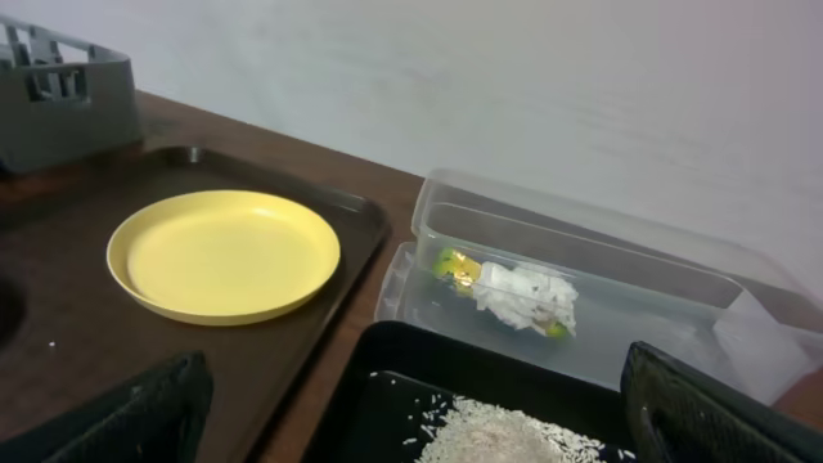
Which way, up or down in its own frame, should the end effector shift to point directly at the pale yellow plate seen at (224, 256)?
Down.
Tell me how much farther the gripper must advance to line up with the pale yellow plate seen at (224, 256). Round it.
26 centimetres.
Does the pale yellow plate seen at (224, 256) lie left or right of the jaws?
Left.
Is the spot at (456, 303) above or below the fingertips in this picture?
Above.
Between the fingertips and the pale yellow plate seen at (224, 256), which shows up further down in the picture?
The fingertips.
